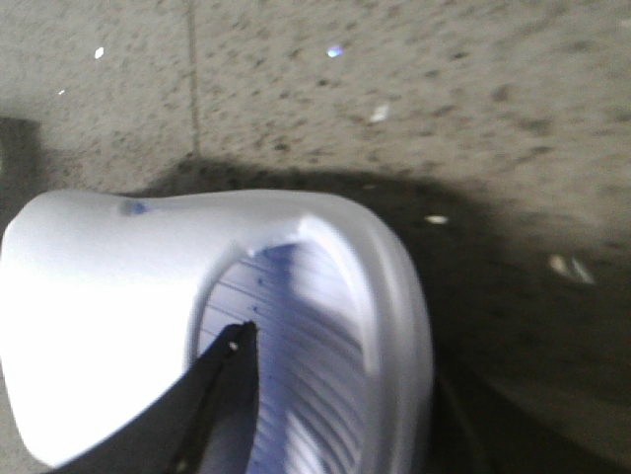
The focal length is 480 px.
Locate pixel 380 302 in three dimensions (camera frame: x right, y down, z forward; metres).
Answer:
(0.013, 0.015, 0.095)

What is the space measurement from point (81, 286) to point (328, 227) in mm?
66

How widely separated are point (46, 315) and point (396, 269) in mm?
92

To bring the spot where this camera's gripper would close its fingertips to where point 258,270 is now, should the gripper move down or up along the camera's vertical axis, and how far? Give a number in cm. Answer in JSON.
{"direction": "up", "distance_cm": 2.1}

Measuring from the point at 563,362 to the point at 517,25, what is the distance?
0.239 feet

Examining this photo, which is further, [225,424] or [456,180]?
[456,180]

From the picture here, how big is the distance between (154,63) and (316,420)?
0.150 m

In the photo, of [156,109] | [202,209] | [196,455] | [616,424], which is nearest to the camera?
[196,455]

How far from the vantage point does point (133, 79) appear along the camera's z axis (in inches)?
8.00

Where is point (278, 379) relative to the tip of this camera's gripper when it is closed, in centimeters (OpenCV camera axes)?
(-1.1, 0.6, 0.5)

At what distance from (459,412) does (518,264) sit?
45mm

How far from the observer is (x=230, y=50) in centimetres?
16.5

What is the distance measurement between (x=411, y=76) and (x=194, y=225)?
65 millimetres

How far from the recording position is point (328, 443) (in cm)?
11.1

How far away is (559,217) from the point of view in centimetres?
10.3

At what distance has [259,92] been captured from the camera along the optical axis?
15.7 cm

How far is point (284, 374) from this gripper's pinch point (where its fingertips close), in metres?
0.011

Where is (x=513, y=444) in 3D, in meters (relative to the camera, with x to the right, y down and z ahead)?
(0.027, 0.029, 0.066)

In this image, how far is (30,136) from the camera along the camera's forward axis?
0.891 feet

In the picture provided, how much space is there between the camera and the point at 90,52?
0.225m

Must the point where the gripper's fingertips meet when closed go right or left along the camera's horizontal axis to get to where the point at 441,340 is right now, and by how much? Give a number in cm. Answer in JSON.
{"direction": "right", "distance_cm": 2.9}

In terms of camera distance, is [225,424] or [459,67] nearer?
[225,424]

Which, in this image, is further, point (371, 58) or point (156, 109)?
point (156, 109)

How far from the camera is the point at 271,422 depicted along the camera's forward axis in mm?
122

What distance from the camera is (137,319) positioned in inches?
4.39

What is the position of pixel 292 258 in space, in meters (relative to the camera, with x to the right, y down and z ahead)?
(-0.005, 0.008, 0.116)

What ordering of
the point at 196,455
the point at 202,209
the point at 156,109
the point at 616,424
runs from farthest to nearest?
the point at 156,109 > the point at 202,209 > the point at 616,424 > the point at 196,455
